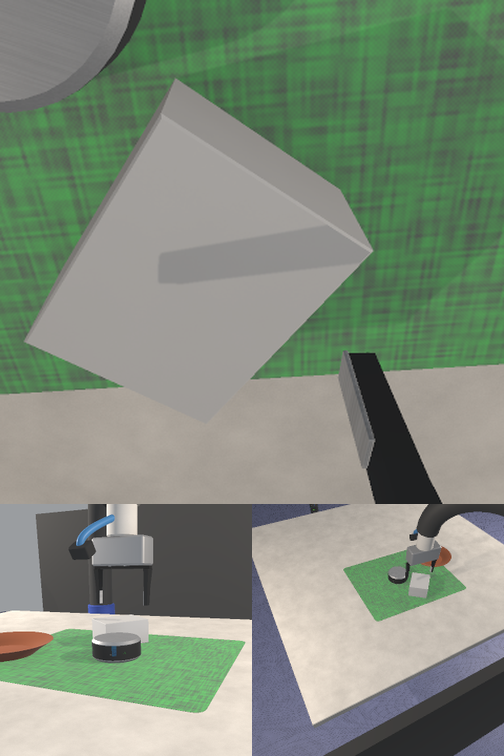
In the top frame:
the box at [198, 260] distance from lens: 14.4 cm.
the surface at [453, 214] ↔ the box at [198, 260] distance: 11.0 cm.
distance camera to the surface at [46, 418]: 24.4 cm.
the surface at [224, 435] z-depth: 25.7 cm.
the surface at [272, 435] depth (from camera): 25.9 cm.
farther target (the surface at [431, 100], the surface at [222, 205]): The surface at [431, 100].
